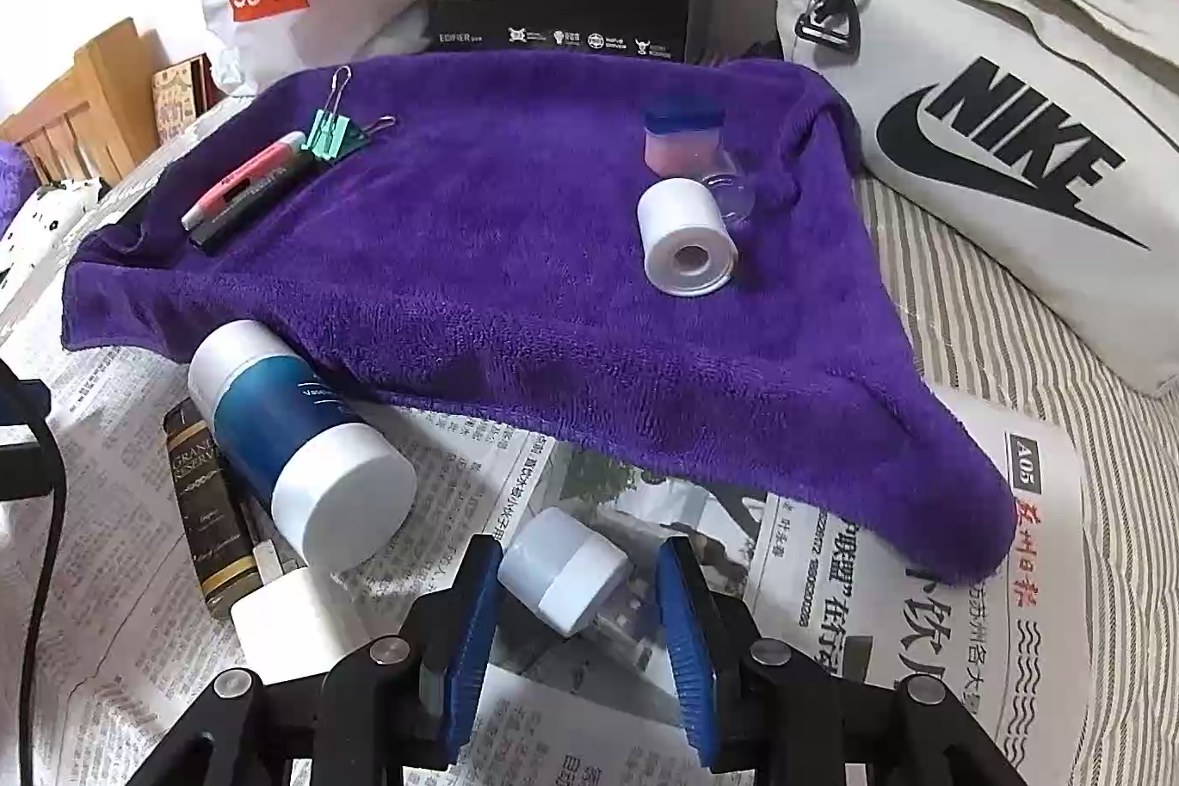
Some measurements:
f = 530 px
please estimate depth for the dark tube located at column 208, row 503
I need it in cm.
Approximately 12.4 cm.
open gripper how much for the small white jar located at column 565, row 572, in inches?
About 0.9 in, judging by the image.
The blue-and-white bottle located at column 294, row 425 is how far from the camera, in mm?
The depth is 111 mm.
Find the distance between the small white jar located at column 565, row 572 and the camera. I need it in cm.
That's 10.5 cm.
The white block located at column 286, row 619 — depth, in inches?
It's about 3.6 in away.
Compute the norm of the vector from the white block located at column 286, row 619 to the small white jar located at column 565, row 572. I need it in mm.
Best guess: 61 mm.
